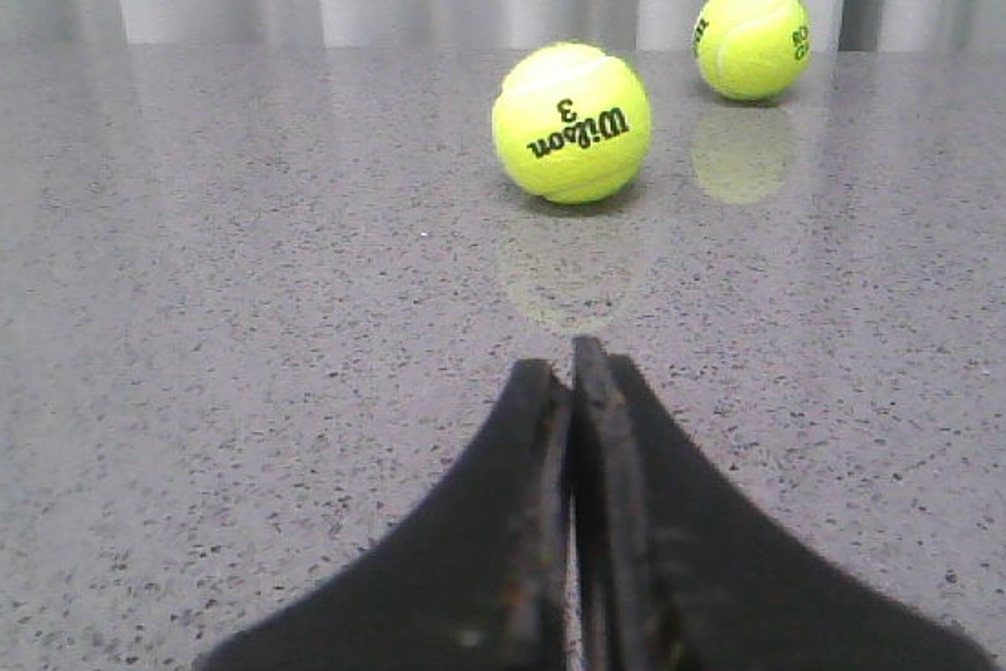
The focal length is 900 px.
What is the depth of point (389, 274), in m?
0.322
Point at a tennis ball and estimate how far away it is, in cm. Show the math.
Position in the image: (573, 112)
Edges: (492, 123), (651, 123)
Span in pixels = 651 - 492 = 159 px
True span ~ 6.4 cm
Depth = focal length * true span / span in pixels = 900 * 6.4 / 159 = 36.2 cm
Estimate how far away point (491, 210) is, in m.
0.374
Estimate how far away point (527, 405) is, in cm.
10.0
